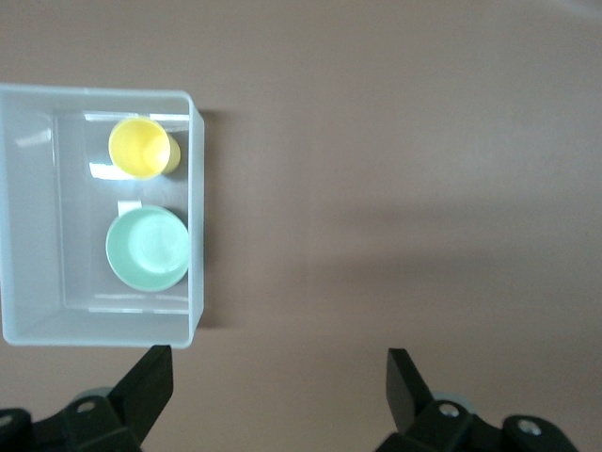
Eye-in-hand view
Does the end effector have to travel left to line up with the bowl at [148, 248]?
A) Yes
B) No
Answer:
A
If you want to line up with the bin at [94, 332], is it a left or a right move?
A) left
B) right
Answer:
A
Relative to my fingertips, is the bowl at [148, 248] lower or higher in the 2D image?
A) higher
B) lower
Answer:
A
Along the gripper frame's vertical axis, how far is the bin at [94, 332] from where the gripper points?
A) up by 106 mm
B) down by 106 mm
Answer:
B
